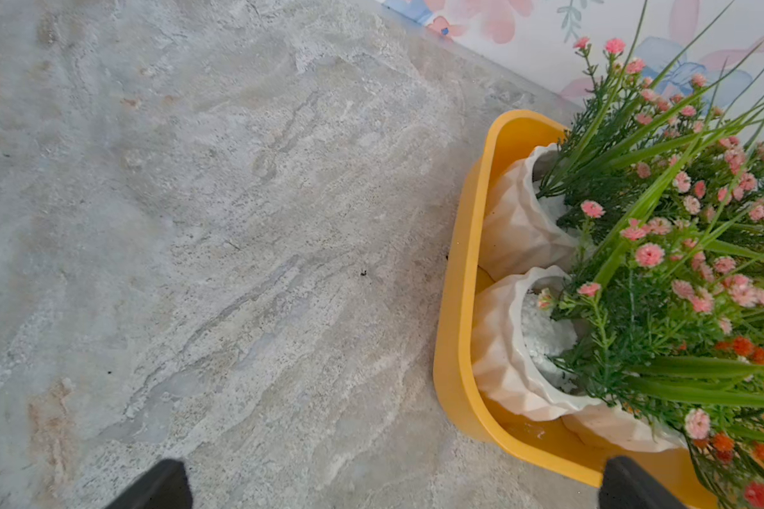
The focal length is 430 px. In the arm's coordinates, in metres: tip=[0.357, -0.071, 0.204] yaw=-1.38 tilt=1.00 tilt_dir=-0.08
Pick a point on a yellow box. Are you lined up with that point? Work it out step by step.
Yellow box: at (514, 139)
Going straight down, the gripper lands at: (274, 472)
Error right in the picture ≈ 0.155 m
Error up in the picture ≈ 0.224 m
Picture right, in the arm's axes = (cos(yaw), sin(yaw)) = (cos(-1.38), sin(-1.38)) = (0.190, -0.982)
Picture up, in the arm's axes = (-sin(yaw), cos(yaw)) = (0.982, 0.190)
Move = error right × picture right + error up × picture up = 0.155 × (0.190, -0.982) + 0.224 × (0.982, 0.190) = (0.249, -0.110) m
Goal = tip + move = (0.357, -0.071) + (0.249, -0.110) = (0.606, -0.181) m
Length of the move = √(0.249² + (-0.110)²) = 0.272 m
Lined up (within 0.02 m)? 0.272 ≥ 0.02, so no
